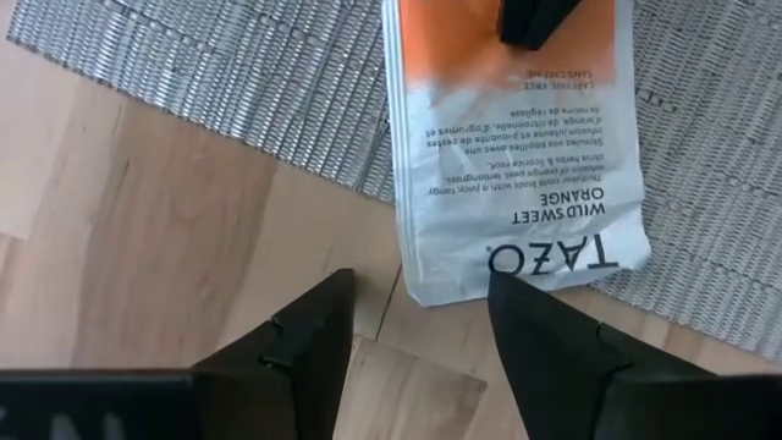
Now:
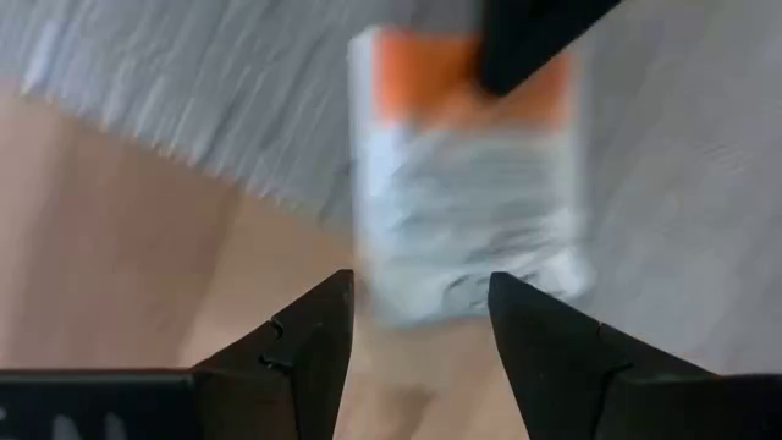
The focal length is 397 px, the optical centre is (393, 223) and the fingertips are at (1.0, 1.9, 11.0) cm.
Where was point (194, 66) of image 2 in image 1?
[238, 40]
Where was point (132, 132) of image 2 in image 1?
[181, 109]
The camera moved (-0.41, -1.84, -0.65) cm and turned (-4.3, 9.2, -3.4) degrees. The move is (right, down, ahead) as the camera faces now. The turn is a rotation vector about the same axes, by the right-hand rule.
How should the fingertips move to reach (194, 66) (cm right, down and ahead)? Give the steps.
Same point in image 1: (238, 40)
Lens distortion: small
Corrected for the turn = (238, 40) rotated by (4.3, -9.2, 3.4) degrees = (164, -27)
Parallax in y = -27 − 66 = -93 px
Pixels from centre = -27 − 223 = -250 px
Depth = (focal length × move down − pixels from centre × move ahead) ÷ parallax = (397 × (-1.84) − (-250) × (-0.65)) ÷ (-93) = (-730.48 − 162.5) ÷ (-93) = -892.98 ÷ (-93) = 9.6 cm
Right of the camera = (x − centre x) × depth ÷ focal length = (194 − 393) × 9.6 ÷ 397 = -4.8 cm
Down from the camera = (y − centre y) × depth ÷ focal length = (66 − 223) × 9.6 ÷ 397 = -3.8 cm
Offset = (right, down, depth) − fingertips = (-4.8, -3.8, 9.6) − (1.0, 1.9, 11.0) = (-5.8, -5.7, -1.4) cm
Between the fingers? no
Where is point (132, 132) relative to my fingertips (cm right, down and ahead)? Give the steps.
Same point in image 1: (181, 109)
Lens distortion: small
Corrected for the turn = (181, 109) rotated by (4.3, -9.2, 3.4) degrees = (92, 45)
Parallax in y = 45 − 132 = -87 px
Pixels from centre = 45 − 223 = -178 px
Depth = (focal length × move down − pixels from centre × move ahead) ÷ parallax = (397 × (-1.84) − (-178) × (-0.65)) ÷ (-87) = (-730.48 − 115.7) ÷ (-87) = -846.18 ÷ (-87) = 9.7 cm
Right of the camera = (x − centre x) × depth ÷ focal length = (132 − 393) × 9.7 ÷ 397 = -6.4 cm
Down from the camera = (y − centre y) × depth ÷ focal length = (132 − 223) × 9.7 ÷ 397 = -2.2 cm
Offset = (right, down, depth) − fingertips = (-6.4, -2.2, 9.7) − (1.0, 1.9, 11.0) = (-7.4, -4.1, -1.3) cm
Between the fingers? no
